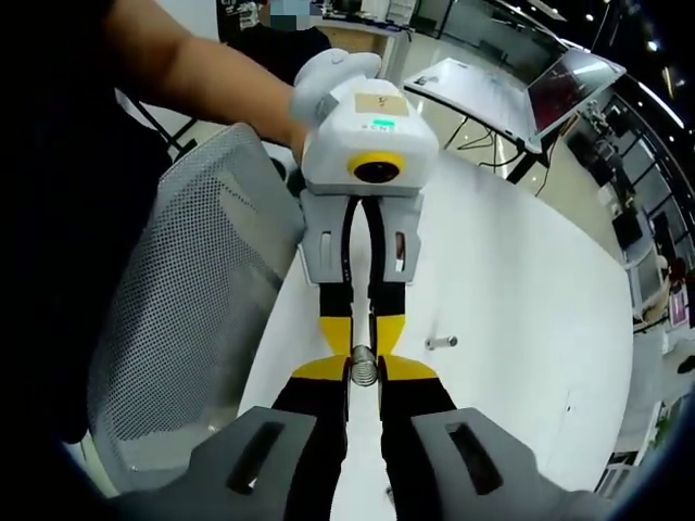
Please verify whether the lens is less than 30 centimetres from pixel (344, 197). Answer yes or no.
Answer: yes
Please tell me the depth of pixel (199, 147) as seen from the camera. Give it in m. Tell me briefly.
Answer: The distance from the camera to pixel (199, 147) is 0.153 metres.
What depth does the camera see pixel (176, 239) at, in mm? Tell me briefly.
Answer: Pixel (176, 239) is at a depth of 159 millimetres.
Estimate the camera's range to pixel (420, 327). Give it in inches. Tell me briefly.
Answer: Pixel (420, 327) is at a depth of 11.0 inches.
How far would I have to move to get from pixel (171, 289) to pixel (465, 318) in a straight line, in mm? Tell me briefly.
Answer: The straight-line distance between pixel (171, 289) and pixel (465, 318) is 352 millimetres.
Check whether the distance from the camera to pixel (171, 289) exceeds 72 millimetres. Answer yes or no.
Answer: yes
